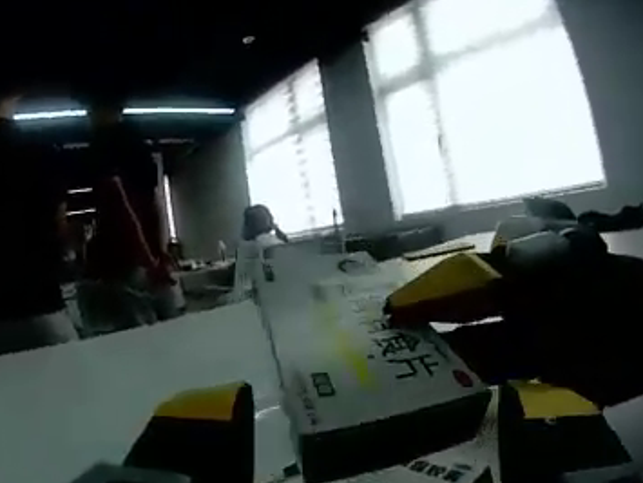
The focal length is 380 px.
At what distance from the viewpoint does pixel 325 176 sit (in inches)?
159.43

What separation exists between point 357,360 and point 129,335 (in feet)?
3.392

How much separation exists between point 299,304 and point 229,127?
578.4cm

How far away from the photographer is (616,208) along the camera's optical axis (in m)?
1.852

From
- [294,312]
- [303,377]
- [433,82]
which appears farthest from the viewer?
[433,82]

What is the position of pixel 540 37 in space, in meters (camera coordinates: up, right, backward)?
(1.396, 1.457, -2.012)

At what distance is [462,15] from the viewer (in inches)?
96.47

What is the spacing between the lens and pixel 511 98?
2.317 meters

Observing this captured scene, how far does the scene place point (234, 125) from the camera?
211.22 inches

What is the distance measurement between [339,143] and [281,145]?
1.087m

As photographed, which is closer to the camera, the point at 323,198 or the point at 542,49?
the point at 542,49

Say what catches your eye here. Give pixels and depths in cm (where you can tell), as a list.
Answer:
- white medicine box [363, 359]: 12.7 cm
- white table [46, 402]

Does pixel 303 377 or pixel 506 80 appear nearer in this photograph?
pixel 303 377

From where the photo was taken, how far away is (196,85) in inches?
170.96

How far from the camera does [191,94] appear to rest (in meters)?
4.580

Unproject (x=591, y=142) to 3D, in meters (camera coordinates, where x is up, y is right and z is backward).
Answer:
(0.616, 1.702, -1.925)

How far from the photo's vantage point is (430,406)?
0.342 ft

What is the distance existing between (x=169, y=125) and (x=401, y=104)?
12.257 ft
